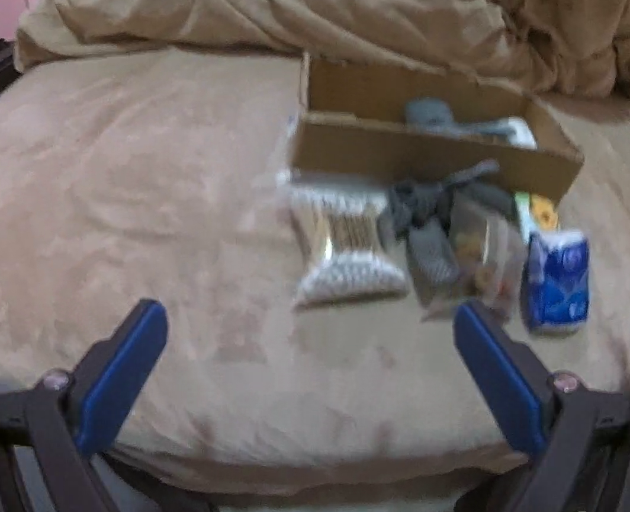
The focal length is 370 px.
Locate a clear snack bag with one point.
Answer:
(479,261)

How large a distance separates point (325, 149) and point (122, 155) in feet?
0.646

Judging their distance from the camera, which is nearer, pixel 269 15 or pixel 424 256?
pixel 424 256

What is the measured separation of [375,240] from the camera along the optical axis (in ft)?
0.753

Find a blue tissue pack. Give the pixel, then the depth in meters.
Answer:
[559,282], 0.220 meters

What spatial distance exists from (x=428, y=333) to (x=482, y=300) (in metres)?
0.040

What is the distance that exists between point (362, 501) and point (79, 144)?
0.689 m

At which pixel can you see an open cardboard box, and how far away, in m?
(429, 157), 0.249 m

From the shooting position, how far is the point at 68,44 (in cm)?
44.8

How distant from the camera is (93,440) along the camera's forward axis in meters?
0.062

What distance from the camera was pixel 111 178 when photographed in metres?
0.280

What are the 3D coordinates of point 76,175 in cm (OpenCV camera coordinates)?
(-22.1, -6.8, 27.8)

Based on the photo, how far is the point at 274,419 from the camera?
196 mm

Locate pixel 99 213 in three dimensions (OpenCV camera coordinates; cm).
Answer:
(-17.4, -2.9, 25.6)

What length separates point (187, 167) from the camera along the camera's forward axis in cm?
29.5

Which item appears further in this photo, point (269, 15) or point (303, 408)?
point (269, 15)

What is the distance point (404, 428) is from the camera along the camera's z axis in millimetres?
199

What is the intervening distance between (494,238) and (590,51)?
0.519 metres

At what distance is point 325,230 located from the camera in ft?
0.737

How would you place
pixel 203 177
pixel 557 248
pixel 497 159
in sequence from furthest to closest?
pixel 203 177 → pixel 497 159 → pixel 557 248
